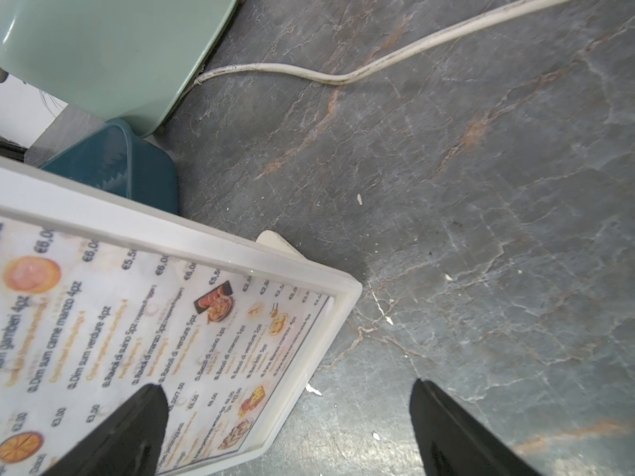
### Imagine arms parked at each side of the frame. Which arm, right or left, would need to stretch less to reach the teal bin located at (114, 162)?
left

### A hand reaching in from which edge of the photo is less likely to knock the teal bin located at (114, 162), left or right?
right

